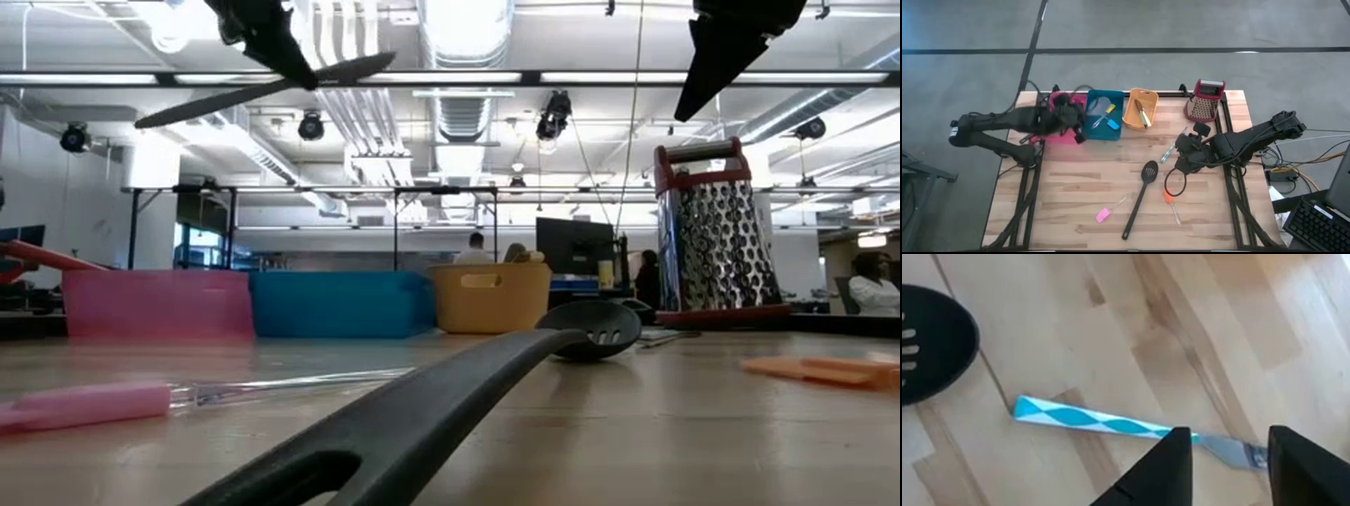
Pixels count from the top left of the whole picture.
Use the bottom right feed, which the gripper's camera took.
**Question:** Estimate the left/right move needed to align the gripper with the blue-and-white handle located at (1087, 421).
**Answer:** 0.077m to the left

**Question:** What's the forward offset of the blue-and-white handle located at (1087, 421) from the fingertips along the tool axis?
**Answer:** 0.156m

